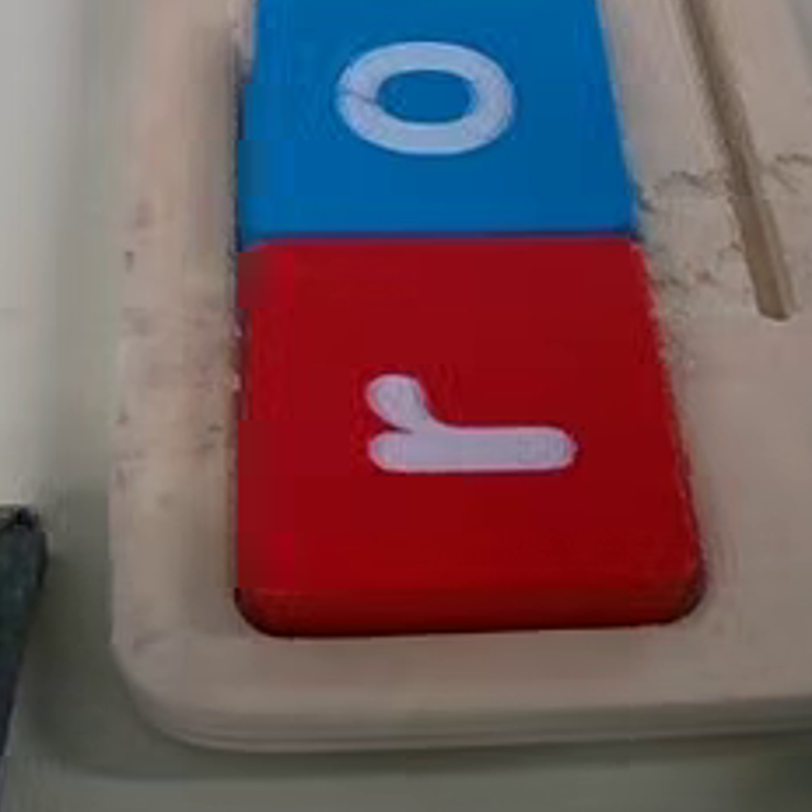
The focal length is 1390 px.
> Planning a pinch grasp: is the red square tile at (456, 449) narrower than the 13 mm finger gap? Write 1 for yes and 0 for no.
0
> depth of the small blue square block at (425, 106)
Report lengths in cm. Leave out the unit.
11.1
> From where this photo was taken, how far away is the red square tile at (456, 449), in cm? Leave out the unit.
9.5
